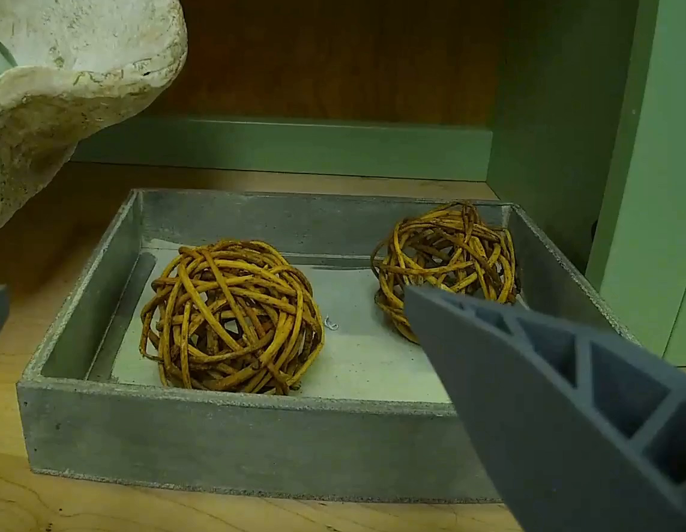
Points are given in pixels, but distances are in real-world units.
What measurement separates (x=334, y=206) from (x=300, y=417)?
0.704ft

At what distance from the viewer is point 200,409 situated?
23.0 centimetres

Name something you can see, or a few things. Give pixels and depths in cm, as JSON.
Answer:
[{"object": "bowl", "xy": [96, 14], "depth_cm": 33.0}]

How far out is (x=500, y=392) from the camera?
0.093 metres

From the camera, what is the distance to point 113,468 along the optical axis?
24.3 centimetres

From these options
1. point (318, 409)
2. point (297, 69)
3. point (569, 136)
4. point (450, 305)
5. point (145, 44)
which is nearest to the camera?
point (450, 305)

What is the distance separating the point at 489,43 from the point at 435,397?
1.201ft

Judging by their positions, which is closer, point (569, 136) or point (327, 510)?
point (327, 510)

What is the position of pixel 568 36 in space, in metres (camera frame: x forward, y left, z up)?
(0.414, -0.165, 0.157)

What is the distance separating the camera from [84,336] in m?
0.289

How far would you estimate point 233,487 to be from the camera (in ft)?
0.825

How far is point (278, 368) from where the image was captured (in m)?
0.260

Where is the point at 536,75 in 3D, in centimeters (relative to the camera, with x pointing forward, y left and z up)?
(47.1, -15.8, 14.7)

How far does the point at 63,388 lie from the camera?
0.729 ft

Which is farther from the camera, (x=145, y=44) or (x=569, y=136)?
(x=569, y=136)

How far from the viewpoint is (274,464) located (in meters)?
0.246

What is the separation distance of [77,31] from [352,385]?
27.4 cm

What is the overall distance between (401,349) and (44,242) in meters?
0.272
